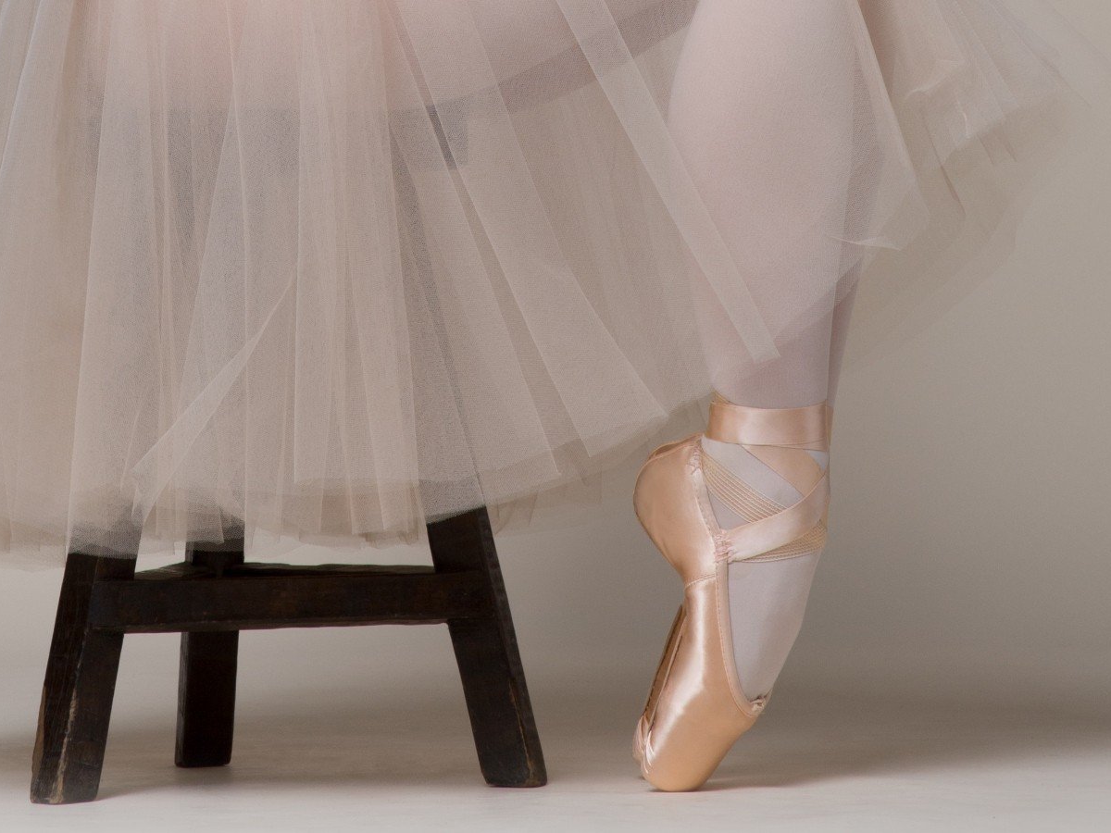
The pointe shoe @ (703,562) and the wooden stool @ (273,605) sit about 0.29 m from each other.
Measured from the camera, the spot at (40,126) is 1.61 m away.
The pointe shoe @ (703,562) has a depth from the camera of 1.66 m.
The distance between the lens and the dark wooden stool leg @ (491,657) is 1.67 m.
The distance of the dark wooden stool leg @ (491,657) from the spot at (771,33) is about 0.46 m.
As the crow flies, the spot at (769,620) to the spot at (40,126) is 0.59 m.
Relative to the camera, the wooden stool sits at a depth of 1.64 m.
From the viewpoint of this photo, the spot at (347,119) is 1.57 m away.
